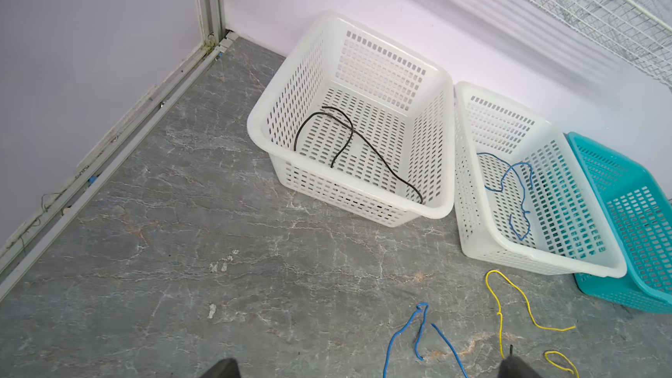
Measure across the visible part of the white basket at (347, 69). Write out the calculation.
Actual size ≈ 26.6 cm
Edge pixels: (269, 83), (454, 159)
Apparent size = √((454 − 269)² + (159 − 83)²) = 200 px
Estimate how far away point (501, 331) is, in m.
0.399
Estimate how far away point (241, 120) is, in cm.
42.1
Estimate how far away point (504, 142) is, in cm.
59.7
